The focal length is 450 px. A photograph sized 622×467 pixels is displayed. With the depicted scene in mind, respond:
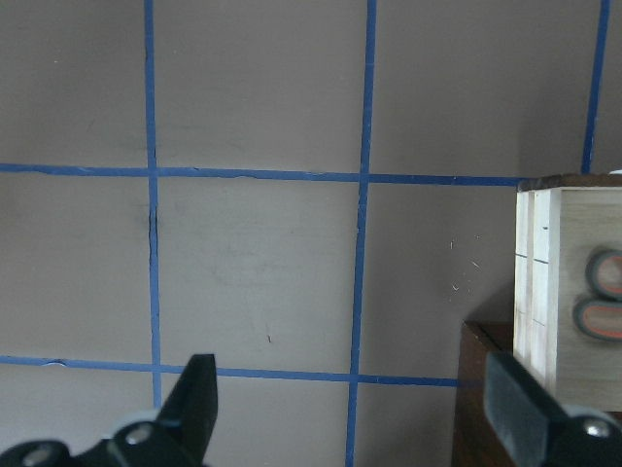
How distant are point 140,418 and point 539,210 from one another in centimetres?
50.1

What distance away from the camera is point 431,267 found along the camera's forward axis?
0.509 m

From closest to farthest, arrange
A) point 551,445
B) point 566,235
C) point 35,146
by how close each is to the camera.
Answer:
point 551,445
point 566,235
point 35,146

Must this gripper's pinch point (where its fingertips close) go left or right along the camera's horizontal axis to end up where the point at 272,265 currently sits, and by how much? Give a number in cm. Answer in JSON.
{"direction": "left", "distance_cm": 6.1}

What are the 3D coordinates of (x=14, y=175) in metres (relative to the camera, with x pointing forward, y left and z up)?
(0.525, 0.353, 0.066)

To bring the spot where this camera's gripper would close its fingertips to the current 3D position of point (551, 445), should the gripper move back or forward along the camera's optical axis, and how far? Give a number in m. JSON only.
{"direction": "back", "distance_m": 0.061}

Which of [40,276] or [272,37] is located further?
[40,276]

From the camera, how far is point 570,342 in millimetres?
382

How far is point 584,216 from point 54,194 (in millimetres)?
553

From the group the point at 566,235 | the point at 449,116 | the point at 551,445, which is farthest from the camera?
the point at 449,116

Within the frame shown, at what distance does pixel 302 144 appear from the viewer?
0.503m

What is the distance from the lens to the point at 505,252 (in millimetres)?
503

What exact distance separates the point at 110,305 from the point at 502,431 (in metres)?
0.502

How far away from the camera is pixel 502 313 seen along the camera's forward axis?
20.12 inches

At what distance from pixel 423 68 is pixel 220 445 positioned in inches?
19.59

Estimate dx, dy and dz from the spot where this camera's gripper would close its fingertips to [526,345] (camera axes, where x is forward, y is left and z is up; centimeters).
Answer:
(24.1, -17.7, -4.3)

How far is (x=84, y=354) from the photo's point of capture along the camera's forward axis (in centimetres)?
54.4

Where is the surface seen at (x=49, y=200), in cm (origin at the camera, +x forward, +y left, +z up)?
(52.9, 31.4, 3.7)

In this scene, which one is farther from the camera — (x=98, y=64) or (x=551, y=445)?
(x=98, y=64)

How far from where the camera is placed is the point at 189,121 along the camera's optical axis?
508 mm

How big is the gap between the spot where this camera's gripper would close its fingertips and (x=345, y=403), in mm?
399

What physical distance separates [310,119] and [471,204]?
0.666ft

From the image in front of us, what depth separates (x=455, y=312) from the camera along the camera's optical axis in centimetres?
51.3

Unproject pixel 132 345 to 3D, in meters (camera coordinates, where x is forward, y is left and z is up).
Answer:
(0.540, 0.219, -0.136)

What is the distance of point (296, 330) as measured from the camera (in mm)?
526

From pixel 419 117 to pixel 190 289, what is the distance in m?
0.326

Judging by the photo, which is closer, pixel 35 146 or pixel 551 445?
pixel 551 445
